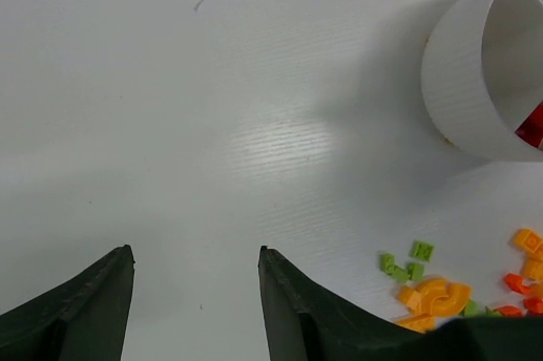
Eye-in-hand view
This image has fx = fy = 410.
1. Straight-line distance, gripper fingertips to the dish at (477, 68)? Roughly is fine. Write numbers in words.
Two hundred forty-four millimetres.
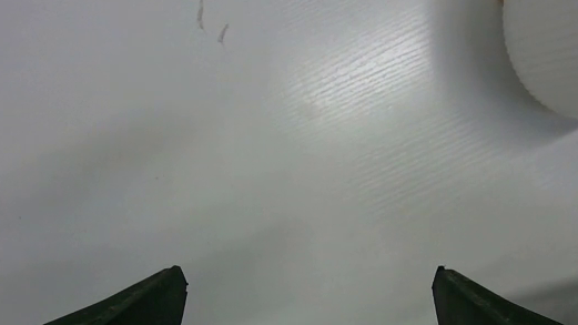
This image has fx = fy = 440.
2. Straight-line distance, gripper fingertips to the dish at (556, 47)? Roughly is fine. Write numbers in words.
One hundred ninety-nine millimetres.
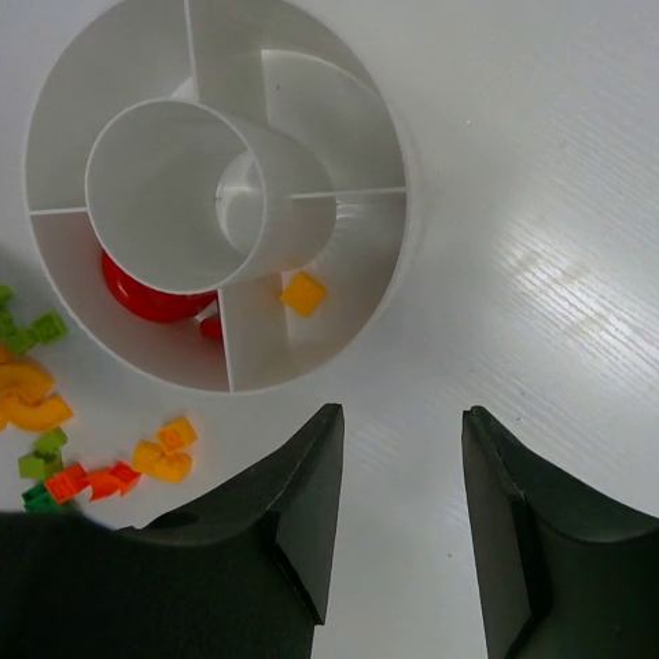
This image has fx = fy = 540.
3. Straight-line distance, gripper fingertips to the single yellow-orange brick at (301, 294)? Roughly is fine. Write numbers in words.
One hundred thirty-one millimetres.
